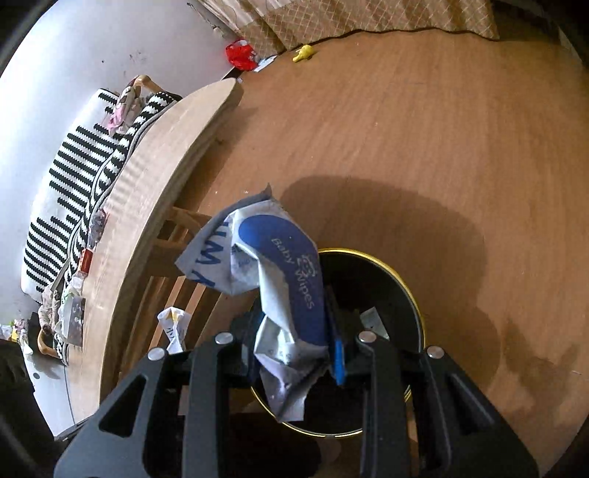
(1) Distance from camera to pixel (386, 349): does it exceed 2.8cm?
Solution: yes
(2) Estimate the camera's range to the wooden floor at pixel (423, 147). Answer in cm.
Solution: 56.1cm
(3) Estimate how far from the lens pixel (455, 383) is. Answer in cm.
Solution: 5.0cm
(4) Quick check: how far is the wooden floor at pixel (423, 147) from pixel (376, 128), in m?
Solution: 0.191m
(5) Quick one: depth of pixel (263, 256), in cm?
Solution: 8.8cm
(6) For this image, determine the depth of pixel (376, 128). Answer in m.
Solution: 0.675m
